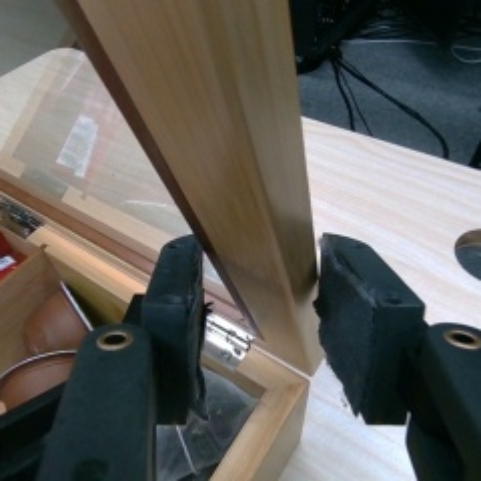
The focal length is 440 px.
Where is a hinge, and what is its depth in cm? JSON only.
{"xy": [229, 339], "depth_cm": 18.4}
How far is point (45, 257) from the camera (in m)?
0.23
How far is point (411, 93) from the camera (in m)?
1.52
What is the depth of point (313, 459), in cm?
21.8
